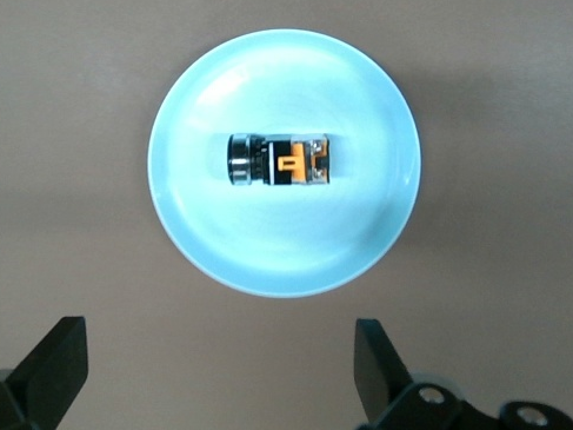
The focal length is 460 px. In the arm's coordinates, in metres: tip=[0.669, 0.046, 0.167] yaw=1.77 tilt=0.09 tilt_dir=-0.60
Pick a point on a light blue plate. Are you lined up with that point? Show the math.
Light blue plate: at (281, 242)
Going straight down, the gripper lands at: (251, 220)
Gap right in the picture ≈ 0.022 m
Gap up in the picture ≈ -0.017 m
Picture right, in the arm's axes = (cos(yaw), sin(yaw)) = (cos(1.77), sin(1.77)) = (-0.198, 0.980)
Picture up, in the arm's axes = (-sin(yaw), cos(yaw)) = (-0.980, -0.198)
Move = gap right × picture right + gap up × picture up = 0.022 × (-0.198, 0.980) + (-0.017) × (-0.980, -0.198) = (0.012, 0.025) m
Target = tip + move = (0.669, 0.046) + (0.012, 0.025) = (0.681, 0.071) m
Distance to move = √(0.012² + 0.025²) = 0.028 m
Lined up (within 0.02 m)? 0.028 ≥ 0.02, so no
